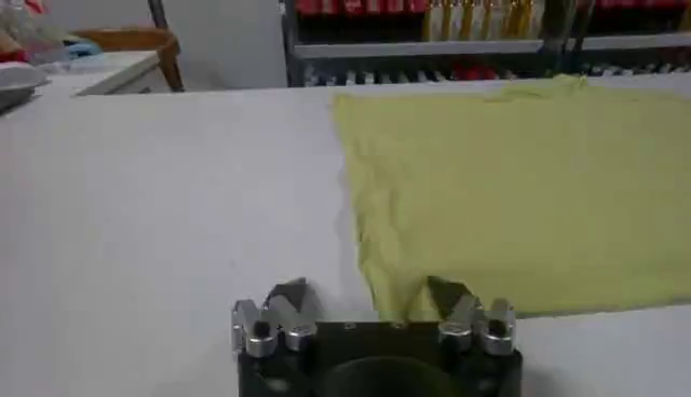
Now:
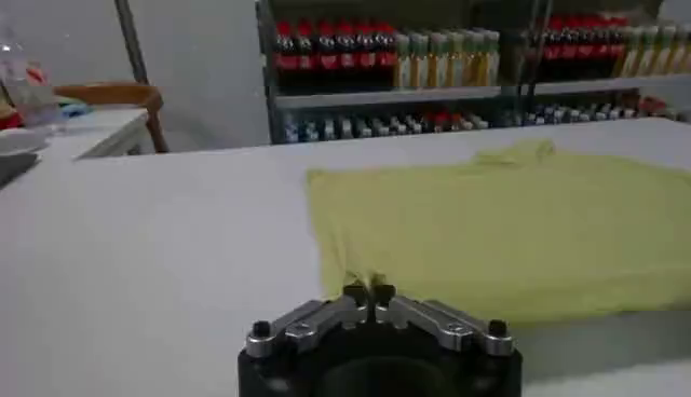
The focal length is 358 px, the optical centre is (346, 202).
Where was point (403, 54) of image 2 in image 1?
[435, 0]
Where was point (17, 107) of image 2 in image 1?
[19, 41]
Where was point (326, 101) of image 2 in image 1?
[349, 52]
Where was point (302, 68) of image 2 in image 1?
[324, 13]
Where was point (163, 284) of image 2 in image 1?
[136, 222]
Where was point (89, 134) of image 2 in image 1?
[94, 73]
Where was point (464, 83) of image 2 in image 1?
[502, 36]
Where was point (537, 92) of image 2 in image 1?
[584, 47]
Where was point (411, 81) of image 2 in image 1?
[443, 32]
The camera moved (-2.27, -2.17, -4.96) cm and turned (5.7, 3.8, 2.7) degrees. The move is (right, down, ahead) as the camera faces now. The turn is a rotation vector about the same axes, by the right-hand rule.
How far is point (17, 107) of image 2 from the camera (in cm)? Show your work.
Match in image 1: (19, 41)
Lens distortion: small
Corrected for the turn = (19, 41) rotated by (-5.7, -3.8, -2.7) degrees = (-20, 89)
Shift in x = -20 − 17 = -37 px
Pixels from centre = -20 − 346 = -366 px
Depth = (focal length × move right − pixels from centre × move ahead) / shift = (358 × (-2.27) − (-366) × (-4.96)) / (-37) = (-812.66 − 1815.36) / (-37) = -2628.02 / (-37) = 71.0 cm
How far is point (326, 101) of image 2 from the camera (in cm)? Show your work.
Match in image 1: (349, 52)
Lens distortion: small
Corrected for the turn = (349, 52) rotated by (-5.7, -3.8, -2.7) degrees = (320, 93)
Shift in y = 93 − 101 = -8 px, too small to triangulate
Depth by eye ≈ 133.8 cm
